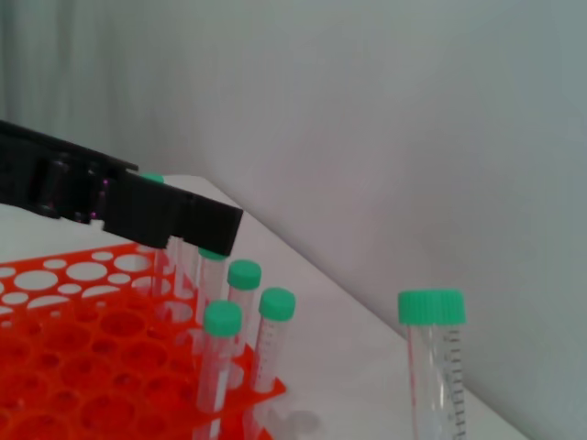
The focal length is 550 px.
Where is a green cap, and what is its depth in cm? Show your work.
Position in the image: (278, 302)
Endpoints: (261, 301), (294, 307)
Size in pixels = √((294 - 261)² + (307 - 301)²) = 34 px
Actual size ≈ 1.9 cm
Depth = focal length × actual size / size in pixels = 550 × 1.9 / 34 = 30.7 cm
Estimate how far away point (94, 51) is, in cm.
100.2
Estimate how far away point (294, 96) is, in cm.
62.5
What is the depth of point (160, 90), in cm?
84.8
